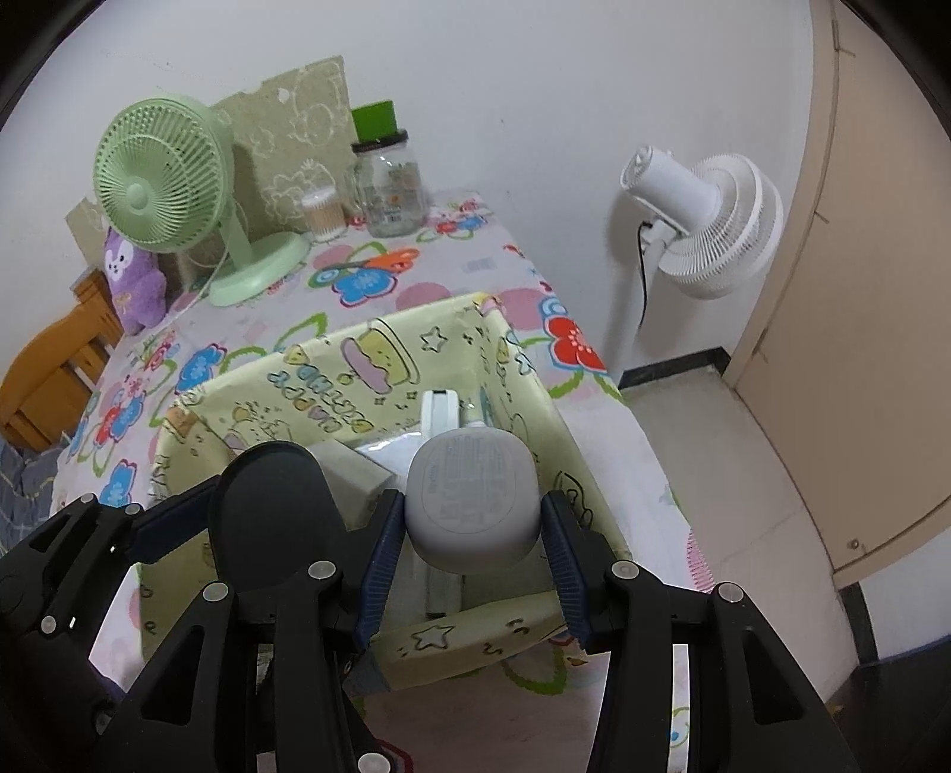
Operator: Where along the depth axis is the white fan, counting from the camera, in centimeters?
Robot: 44.5
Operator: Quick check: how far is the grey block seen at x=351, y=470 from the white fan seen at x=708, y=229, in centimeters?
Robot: 60.0
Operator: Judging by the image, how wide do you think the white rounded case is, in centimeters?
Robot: 4.3
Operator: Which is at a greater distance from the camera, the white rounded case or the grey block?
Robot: grey block
